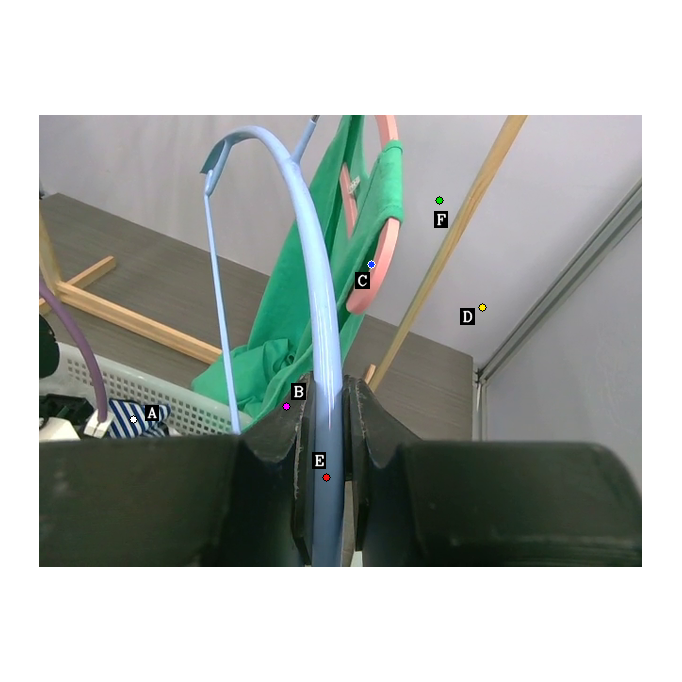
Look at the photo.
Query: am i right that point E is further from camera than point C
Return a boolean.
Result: false
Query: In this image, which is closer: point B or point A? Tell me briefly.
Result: point B
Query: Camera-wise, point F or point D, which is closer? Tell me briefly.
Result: Point F is in front.
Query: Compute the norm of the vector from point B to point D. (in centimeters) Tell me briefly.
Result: ~77.2 cm
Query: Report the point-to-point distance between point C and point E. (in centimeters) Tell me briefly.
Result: My estimate is 14.7 cm.
